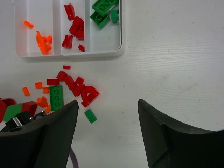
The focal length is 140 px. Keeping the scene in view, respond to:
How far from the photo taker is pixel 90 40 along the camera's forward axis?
0.34m

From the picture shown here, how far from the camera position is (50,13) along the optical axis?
358 millimetres

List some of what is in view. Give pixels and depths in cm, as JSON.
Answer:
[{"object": "white square three-compartment plastic tray", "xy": [121, 38], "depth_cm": 28.7}]

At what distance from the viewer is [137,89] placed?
1.053 feet

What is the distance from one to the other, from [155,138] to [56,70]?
328 millimetres

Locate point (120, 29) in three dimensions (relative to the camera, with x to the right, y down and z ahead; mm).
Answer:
(16, -115, 286)

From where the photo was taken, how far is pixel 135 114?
0.32 meters

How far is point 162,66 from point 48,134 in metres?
0.28

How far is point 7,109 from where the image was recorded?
1.121 feet

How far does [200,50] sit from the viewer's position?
0.972 feet

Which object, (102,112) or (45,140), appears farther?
(102,112)

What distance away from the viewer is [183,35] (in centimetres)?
30.2

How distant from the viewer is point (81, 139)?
0.35 meters

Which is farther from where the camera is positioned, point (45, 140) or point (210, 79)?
point (210, 79)

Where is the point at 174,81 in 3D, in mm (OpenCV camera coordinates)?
(137, -8, 306)

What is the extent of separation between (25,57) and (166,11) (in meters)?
0.35

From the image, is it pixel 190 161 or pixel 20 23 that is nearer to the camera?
pixel 190 161

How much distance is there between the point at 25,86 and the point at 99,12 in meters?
0.28
